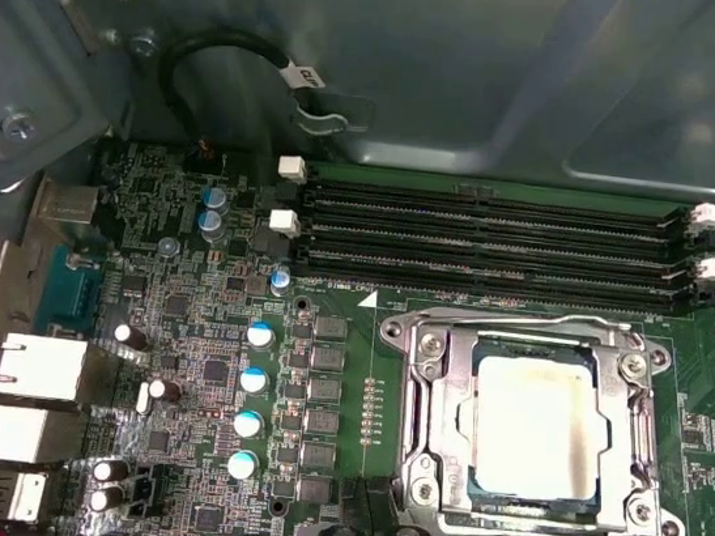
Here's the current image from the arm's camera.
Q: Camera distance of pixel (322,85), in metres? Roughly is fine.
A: about 0.17 m
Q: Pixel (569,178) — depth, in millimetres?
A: about 201 mm
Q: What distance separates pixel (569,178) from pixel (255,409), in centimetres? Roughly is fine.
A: about 14 cm
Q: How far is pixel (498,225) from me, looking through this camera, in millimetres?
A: about 194 mm
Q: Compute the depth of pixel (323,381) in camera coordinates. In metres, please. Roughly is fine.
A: about 0.17 m
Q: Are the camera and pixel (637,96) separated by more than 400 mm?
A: no
